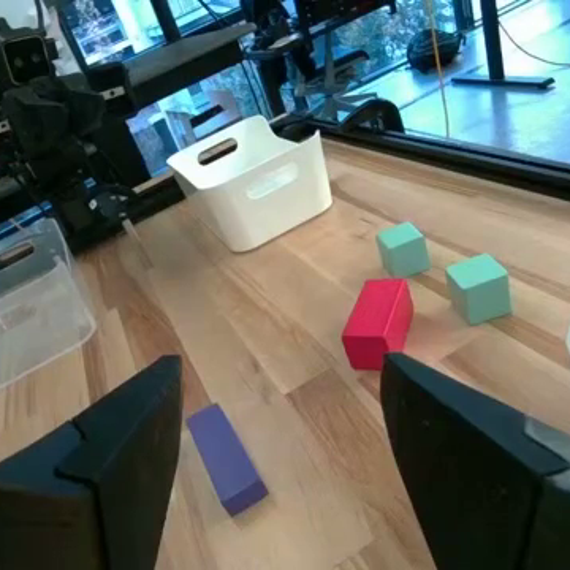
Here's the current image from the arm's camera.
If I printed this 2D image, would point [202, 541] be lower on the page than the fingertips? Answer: yep
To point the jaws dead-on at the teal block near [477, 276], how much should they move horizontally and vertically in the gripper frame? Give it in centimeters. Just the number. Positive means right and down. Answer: [13.9, 5.1]
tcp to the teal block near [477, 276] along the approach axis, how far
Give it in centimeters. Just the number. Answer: 20.9
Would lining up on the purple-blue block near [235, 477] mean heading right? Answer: nope
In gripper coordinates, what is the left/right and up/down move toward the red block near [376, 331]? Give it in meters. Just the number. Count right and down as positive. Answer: [0.073, 0.082]
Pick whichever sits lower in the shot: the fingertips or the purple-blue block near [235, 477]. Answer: the purple-blue block near [235, 477]
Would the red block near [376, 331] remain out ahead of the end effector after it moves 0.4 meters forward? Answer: nope
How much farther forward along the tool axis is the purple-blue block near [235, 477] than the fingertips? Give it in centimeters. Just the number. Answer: 13.2
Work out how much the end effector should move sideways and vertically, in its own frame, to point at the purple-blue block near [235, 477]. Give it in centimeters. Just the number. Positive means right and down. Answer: [-1.4, 14.2]
